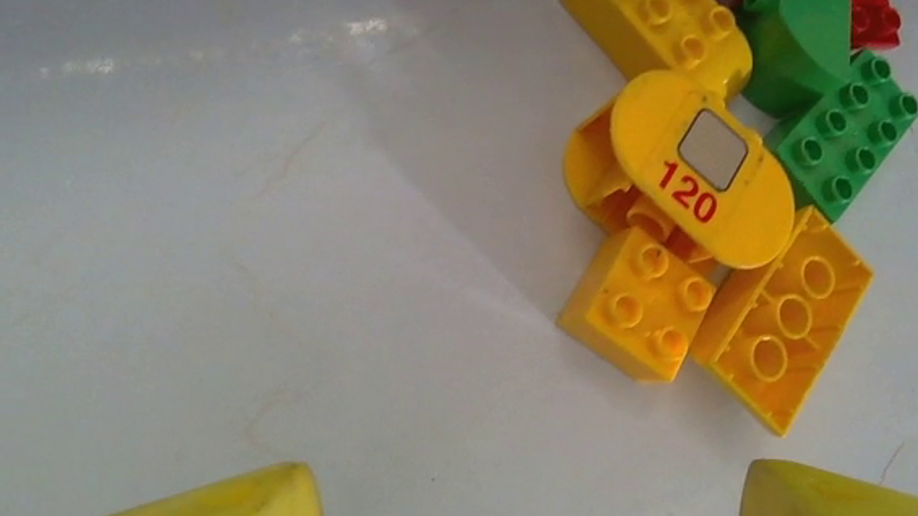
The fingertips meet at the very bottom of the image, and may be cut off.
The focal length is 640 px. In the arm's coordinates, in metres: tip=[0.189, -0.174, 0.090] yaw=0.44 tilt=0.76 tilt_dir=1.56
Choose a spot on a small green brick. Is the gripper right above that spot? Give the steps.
Small green brick: at (831, 148)
Where the gripper would land: (418, 455)
Offset right in the picture ≈ 0.128 m
Offset up in the picture ≈ 0.092 m
Picture right, in the arm's axes = (cos(yaw), sin(yaw)) = (cos(0.44), sin(0.44)) = (0.905, 0.426)
Picture up, in the arm's axes = (-sin(yaw), cos(yaw)) = (-0.426, 0.905)
Move = offset right · picture right + offset up · picture up = 0.128 · (0.905, 0.426) + 0.092 · (-0.426, 0.905) = (0.077, 0.138) m
Target = tip + move = (0.189, -0.174) + (0.077, 0.138) = (0.266, -0.036) m
Distance to move = √(0.077² + 0.138²) = 0.158 m
Lined up (within 0.02 m)? 0.158 ≥ 0.02, so no
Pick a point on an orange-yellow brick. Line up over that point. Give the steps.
Orange-yellow brick: at (636, 307)
Where the gripper would land: (418, 455)
Offset right in the picture ≈ 0.052 m
Offset up in the picture ≈ 0.037 m
Picture right, in the arm's axes = (cos(yaw), sin(yaw)) = (cos(0.44), sin(0.44)) = (0.905, 0.426)
Picture up, in the arm's axes = (-sin(yaw), cos(yaw)) = (-0.426, 0.905)
Move = offset right · picture right + offset up · picture up = 0.052 · (0.905, 0.426) + 0.037 · (-0.426, 0.905) = (0.031, 0.056) m
Target = tip + move = (0.189, -0.174) + (0.031, 0.056) = (0.220, -0.118) m
Distance to move = √(0.031² + 0.056²) = 0.064 m
Already lined up (within 0.02 m)? 0.064 ≥ 0.02, so no
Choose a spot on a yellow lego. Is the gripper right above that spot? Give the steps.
Yellow lego: at (646, 7)
Where the gripper would land: (418, 455)
Offset right in the picture ≈ 0.059 m
Offset up in the picture ≈ 0.126 m
Picture right, in the arm's axes = (cos(yaw), sin(yaw)) = (cos(0.44), sin(0.44)) = (0.905, 0.426)
Picture up, in the arm's axes = (-sin(yaw), cos(yaw)) = (-0.426, 0.905)
Move = offset right · picture right + offset up · picture up = 0.059 · (0.905, 0.426) + 0.126 · (-0.426, 0.905) = (0.000, 0.139) m
Target = tip + move = (0.189, -0.174) + (0.000, 0.139) = (0.189, -0.035) m
Distance to move = √(0.000² + 0.139²) = 0.139 m
Lined up (within 0.02 m)? 0.139 ≥ 0.02, so no
